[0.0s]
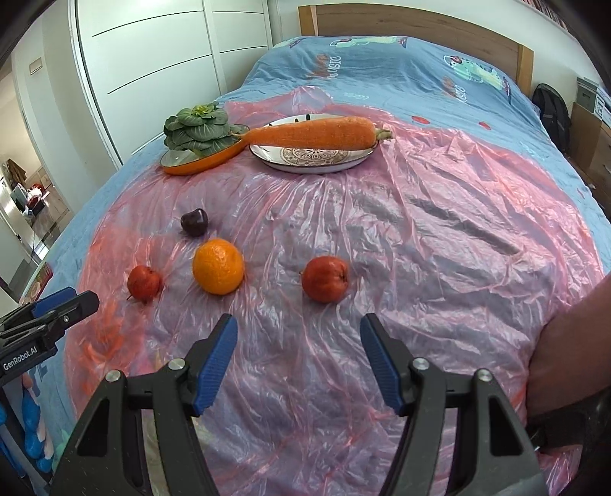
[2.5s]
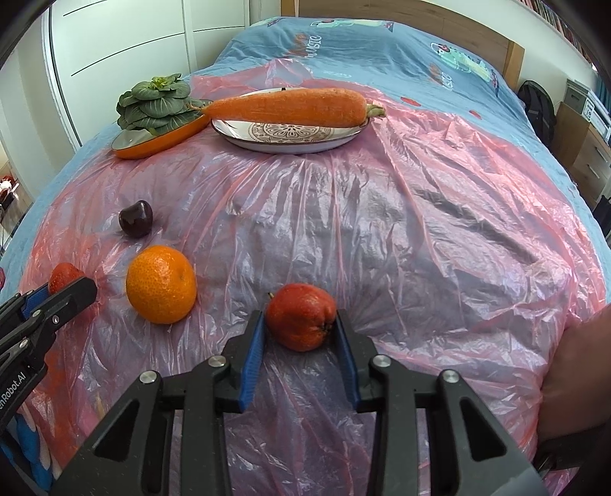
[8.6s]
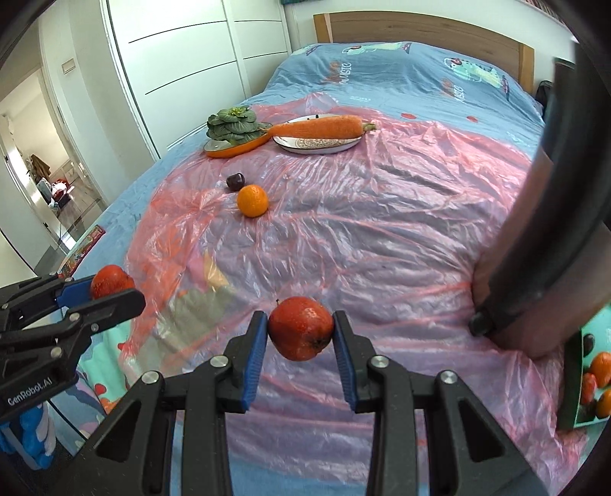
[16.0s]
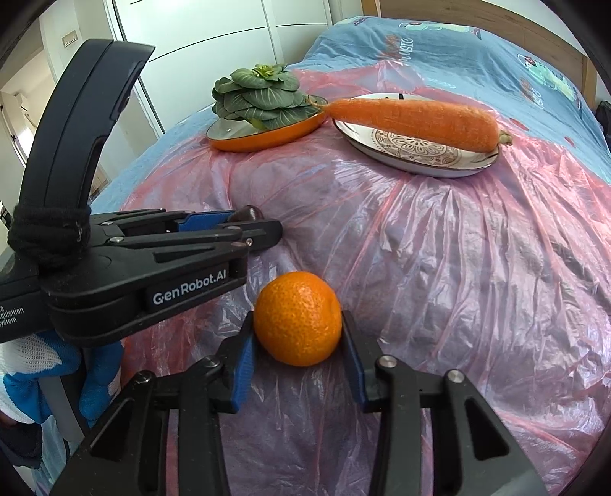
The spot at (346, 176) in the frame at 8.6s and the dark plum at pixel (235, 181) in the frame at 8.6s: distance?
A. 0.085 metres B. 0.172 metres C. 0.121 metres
B. 0.172 metres

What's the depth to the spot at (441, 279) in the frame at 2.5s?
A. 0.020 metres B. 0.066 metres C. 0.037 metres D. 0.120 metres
D. 0.120 metres

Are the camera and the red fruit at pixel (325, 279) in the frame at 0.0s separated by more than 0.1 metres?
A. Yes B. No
A. Yes

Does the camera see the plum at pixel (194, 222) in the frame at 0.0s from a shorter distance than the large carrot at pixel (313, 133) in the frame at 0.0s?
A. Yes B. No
A. Yes

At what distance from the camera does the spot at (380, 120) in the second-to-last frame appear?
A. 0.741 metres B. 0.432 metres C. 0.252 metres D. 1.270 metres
B. 0.432 metres

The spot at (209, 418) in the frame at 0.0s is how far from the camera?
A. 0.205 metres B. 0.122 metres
B. 0.122 metres

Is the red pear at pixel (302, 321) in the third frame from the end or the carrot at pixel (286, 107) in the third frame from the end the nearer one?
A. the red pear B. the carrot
A. the red pear

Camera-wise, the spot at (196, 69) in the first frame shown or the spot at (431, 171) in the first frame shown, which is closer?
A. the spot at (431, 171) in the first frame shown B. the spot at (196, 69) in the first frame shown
A. the spot at (431, 171) in the first frame shown

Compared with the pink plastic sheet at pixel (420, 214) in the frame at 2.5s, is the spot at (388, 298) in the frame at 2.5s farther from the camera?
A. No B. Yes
A. No

